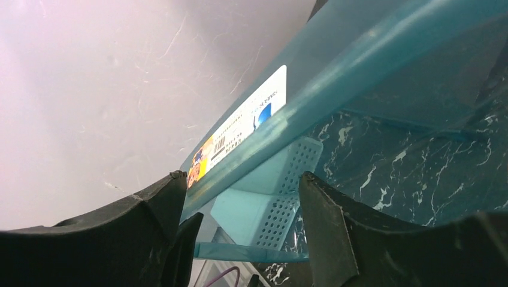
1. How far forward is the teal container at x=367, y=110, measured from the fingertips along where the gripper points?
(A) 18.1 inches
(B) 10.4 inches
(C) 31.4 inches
B
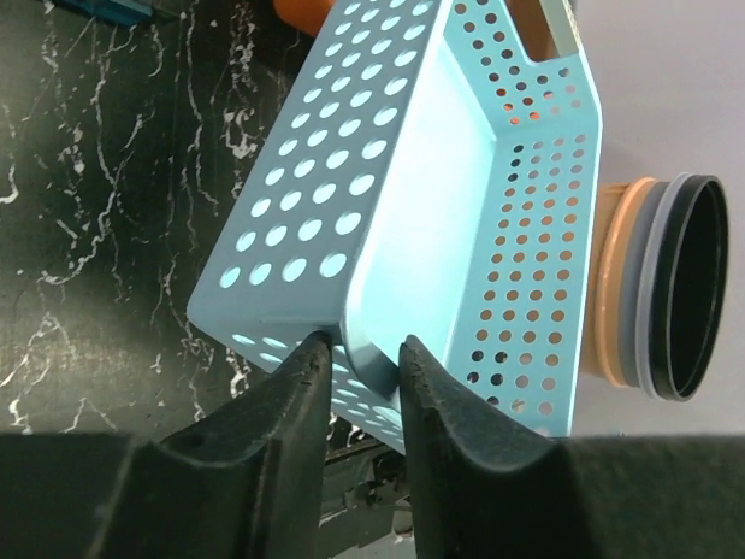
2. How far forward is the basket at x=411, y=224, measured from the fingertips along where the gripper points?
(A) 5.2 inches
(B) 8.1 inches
A
